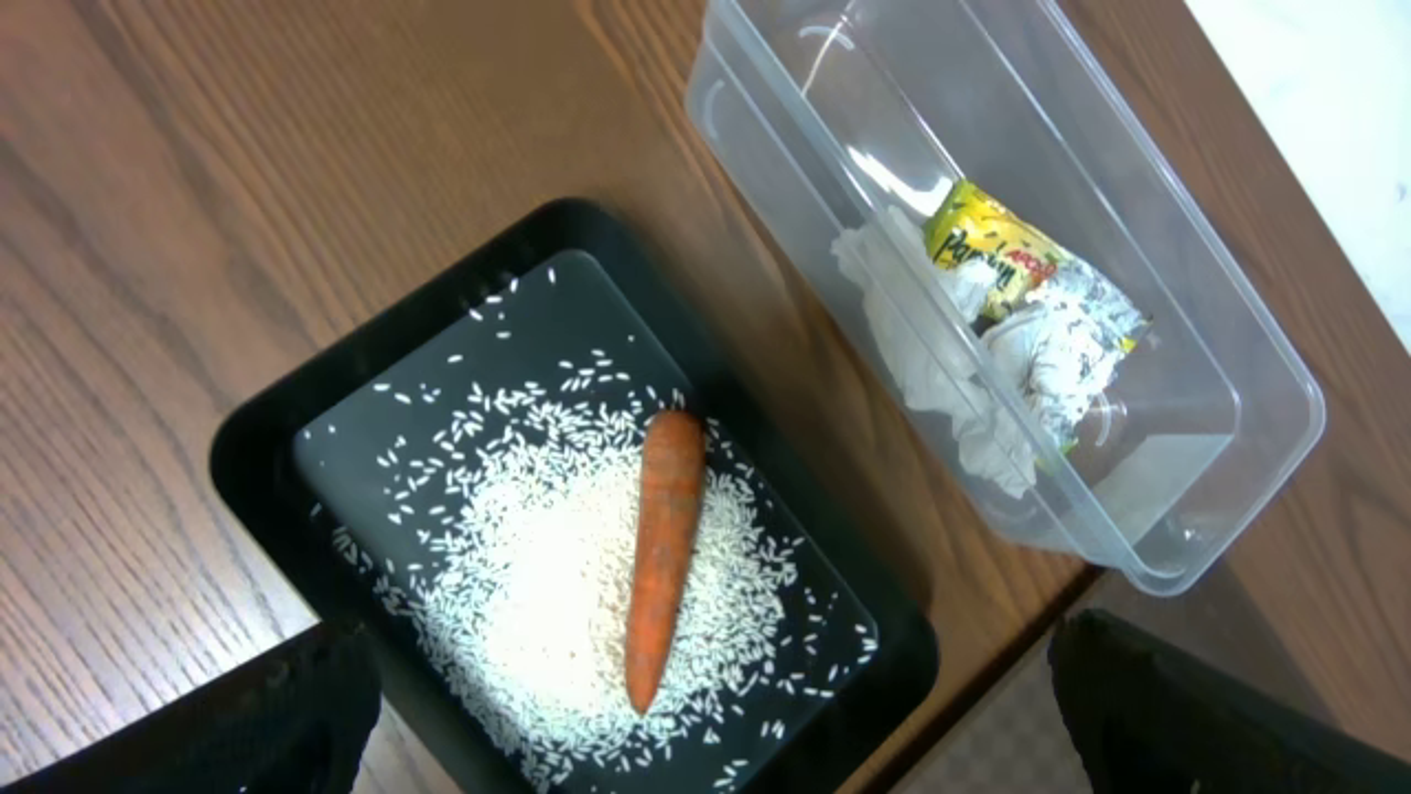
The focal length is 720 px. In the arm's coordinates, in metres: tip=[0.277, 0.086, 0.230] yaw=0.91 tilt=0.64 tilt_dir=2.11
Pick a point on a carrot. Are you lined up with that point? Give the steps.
Carrot: at (662, 552)
Going straight down, the gripper lands at: (568, 538)
Gap right in the picture ≈ 0.039 m
Gap up in the picture ≈ -0.006 m
Picture right, in the arm's axes = (cos(yaw), sin(yaw)) = (cos(0.91), sin(0.91)) = (0.614, 0.790)
Picture up, in the arm's axes = (-sin(yaw), cos(yaw)) = (-0.790, 0.614)
Move = gap right × picture right + gap up × picture up = 0.039 × (0.614, 0.790) + (-0.006) × (-0.790, 0.614) = (0.029, 0.027) m
New position = tip + move = (0.277, 0.086) + (0.029, 0.027) = (0.306, 0.113) m
Distance to move = √(0.029² + 0.027²) = 0.040 m
Lined up (within 0.02 m)? 0.040 ≥ 0.02, so no
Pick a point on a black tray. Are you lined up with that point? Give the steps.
Black tray: at (265, 464)
Going straight down, the gripper lands at: (568, 538)
Gap right in the picture ≈ -0.123 m
Gap up in the picture ≈ 0.030 m
Picture right, in the arm's axes = (cos(yaw), sin(yaw)) = (cos(0.91), sin(0.91)) = (0.614, 0.790)
Picture up, in the arm's axes = (-sin(yaw), cos(yaw)) = (-0.790, 0.614)
Move = gap right × picture right + gap up × picture up = -0.123 × (0.614, 0.790) + 0.030 × (-0.790, 0.614) = (-0.099, -0.079) m
New position = tip + move = (0.277, 0.086) + (-0.099, -0.079) = (0.178, 0.007) m
Distance to move = √((-0.099)² + (-0.079)²) = 0.127 m
Lined up (within 0.02 m)? 0.127 ≥ 0.02, so no
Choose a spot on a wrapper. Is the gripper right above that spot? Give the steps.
Wrapper: at (1004, 254)
Going straight down, the gripper lands at: (568, 538)
Gap right in the picture ≈ 0.201 m
Gap up in the picture ≈ 0.137 m
Picture right, in the arm's axes = (cos(yaw), sin(yaw)) = (cos(0.91), sin(0.91)) = (0.614, 0.790)
Picture up, in the arm's axes = (-sin(yaw), cos(yaw)) = (-0.790, 0.614)
Move = gap right × picture right + gap up × picture up = 0.201 × (0.614, 0.790) + 0.137 × (-0.790, 0.614) = (0.015, 0.243) m
New position = tip + move = (0.277, 0.086) + (0.015, 0.243) = (0.292, 0.329) m
Distance to move = √(0.015² + 0.243²) = 0.243 m
Lined up (within 0.02 m)? 0.243 ≥ 0.02, so no
